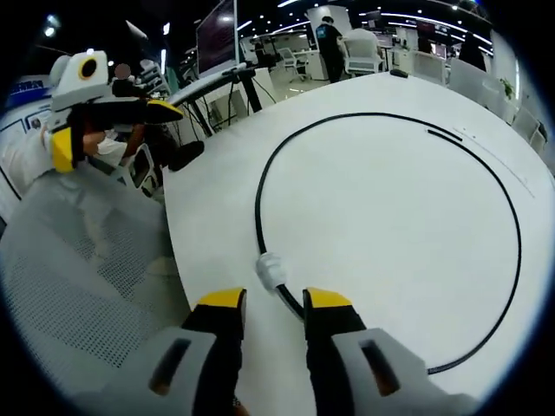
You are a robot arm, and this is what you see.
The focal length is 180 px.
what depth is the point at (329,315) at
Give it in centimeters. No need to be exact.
I'd say 7 cm.
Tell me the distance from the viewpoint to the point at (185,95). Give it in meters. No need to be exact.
Its depth is about 0.31 m.
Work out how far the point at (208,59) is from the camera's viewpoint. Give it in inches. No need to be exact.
Close to 17 in.
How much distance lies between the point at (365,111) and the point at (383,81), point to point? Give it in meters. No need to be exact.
That's roughly 0.41 m.
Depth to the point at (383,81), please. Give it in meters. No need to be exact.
It's roughly 0.50 m from the lens.
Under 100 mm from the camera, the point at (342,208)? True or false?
False
